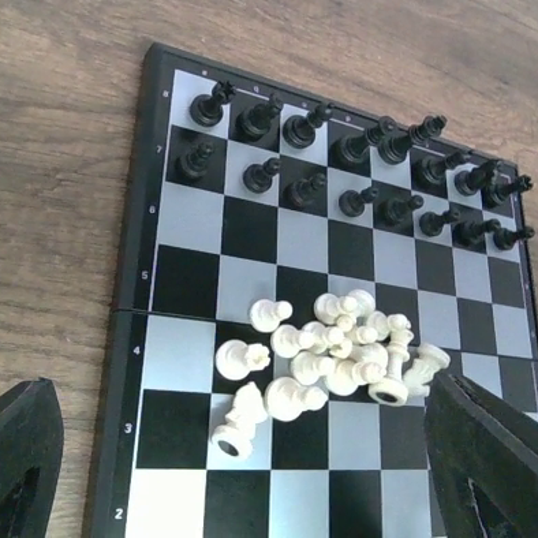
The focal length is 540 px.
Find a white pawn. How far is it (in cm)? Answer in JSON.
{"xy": [238, 359], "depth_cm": 24.3}
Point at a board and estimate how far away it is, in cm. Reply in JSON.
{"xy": [210, 245], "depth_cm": 26.2}
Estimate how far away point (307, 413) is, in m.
0.26
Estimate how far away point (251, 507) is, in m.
0.23
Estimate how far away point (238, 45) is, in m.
0.33
